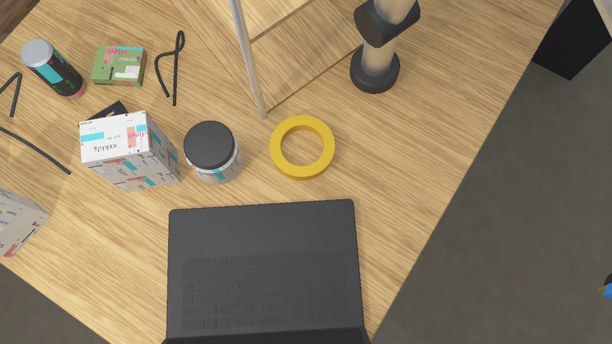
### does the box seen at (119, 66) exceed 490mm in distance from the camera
Yes.

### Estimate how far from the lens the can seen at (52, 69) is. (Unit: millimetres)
818

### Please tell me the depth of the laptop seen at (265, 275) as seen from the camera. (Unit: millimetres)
808

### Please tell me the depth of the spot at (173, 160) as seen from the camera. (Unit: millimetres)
840

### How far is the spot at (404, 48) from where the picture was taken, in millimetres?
937

